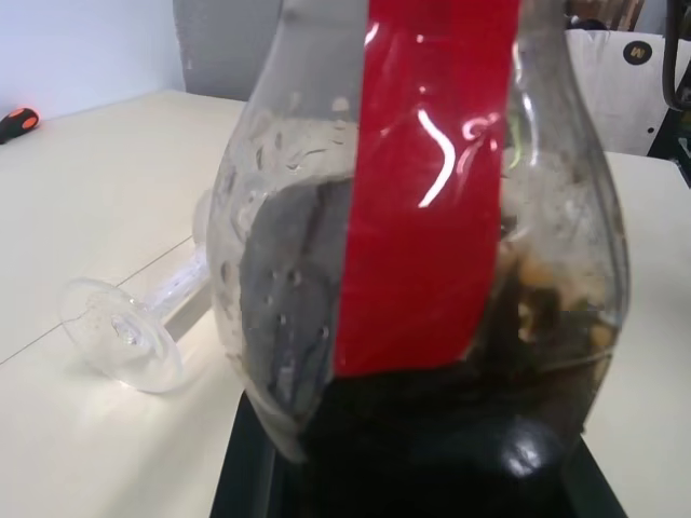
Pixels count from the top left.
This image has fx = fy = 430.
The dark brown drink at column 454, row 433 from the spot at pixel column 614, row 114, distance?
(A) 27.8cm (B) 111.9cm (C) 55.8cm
(B)
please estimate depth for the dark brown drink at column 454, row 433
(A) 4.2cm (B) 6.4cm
(B)
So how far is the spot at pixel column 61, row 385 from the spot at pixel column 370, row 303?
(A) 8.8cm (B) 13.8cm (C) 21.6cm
(C)
